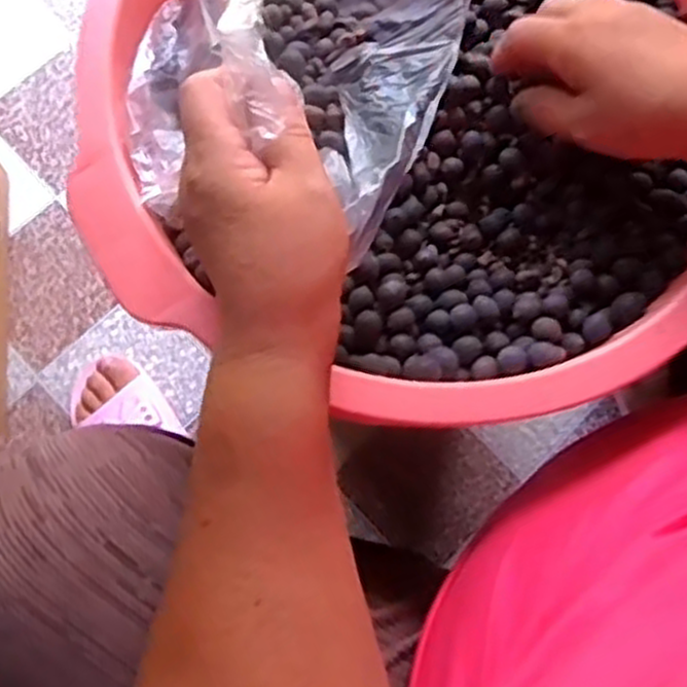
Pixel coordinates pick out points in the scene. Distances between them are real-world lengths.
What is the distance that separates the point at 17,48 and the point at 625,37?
780mm

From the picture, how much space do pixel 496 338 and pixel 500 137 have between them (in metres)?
0.13

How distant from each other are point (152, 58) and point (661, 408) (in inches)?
12.90

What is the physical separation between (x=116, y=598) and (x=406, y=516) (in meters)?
0.50

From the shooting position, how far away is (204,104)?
32.8 cm

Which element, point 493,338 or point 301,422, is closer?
point 301,422

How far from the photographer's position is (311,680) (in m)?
0.30

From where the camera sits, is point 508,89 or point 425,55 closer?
point 425,55

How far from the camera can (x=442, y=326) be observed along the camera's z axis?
0.42 metres

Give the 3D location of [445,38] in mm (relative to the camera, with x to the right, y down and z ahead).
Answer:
(53, -157, 412)

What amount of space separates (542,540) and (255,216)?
0.19m

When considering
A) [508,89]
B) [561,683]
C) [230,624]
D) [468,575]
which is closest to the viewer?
[561,683]

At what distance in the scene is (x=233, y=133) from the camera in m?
0.33

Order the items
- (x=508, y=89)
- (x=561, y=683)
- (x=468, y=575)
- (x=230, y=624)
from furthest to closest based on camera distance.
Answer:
(x=508, y=89), (x=468, y=575), (x=230, y=624), (x=561, y=683)

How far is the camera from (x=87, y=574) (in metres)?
0.35

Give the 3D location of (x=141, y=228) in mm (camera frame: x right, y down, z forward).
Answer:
(-97, -55, 389)

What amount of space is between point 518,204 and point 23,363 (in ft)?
1.91

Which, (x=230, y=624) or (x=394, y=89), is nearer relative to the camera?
(x=230, y=624)

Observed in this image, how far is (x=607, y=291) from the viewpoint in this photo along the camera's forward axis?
42.5 cm

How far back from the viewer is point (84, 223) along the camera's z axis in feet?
1.30

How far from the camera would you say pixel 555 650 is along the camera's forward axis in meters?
0.28

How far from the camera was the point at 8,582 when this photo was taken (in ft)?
1.15

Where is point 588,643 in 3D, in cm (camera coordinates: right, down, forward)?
(7.8, 9.5, 27.4)
